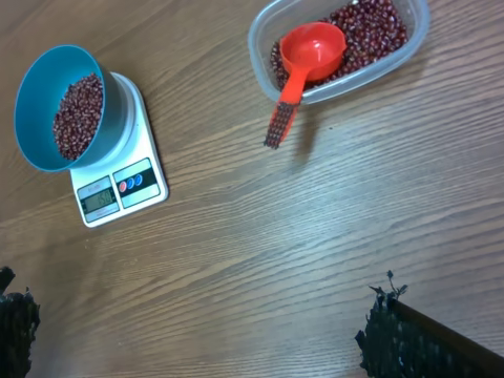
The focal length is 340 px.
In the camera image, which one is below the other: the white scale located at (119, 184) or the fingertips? The fingertips.
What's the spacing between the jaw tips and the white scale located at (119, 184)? Roughly 16.6 inches.
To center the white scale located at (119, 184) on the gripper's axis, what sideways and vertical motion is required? 5.1 inches left, 5.1 inches down.
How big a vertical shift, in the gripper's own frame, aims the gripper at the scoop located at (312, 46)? 2.2 inches up.
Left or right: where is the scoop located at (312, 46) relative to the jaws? Right.
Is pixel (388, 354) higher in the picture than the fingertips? No.
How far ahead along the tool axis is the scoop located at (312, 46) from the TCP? Roughly 13.1 inches.
